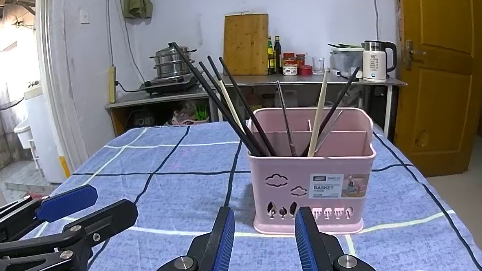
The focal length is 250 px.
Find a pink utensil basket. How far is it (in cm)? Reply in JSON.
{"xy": [331, 183], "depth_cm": 27.7}
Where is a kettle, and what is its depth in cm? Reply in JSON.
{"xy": [376, 69], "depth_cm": 125.2}
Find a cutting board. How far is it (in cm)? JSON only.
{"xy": [245, 31], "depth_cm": 158.4}
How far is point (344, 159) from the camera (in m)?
0.261
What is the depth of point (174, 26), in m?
1.609
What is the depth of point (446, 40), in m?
1.206
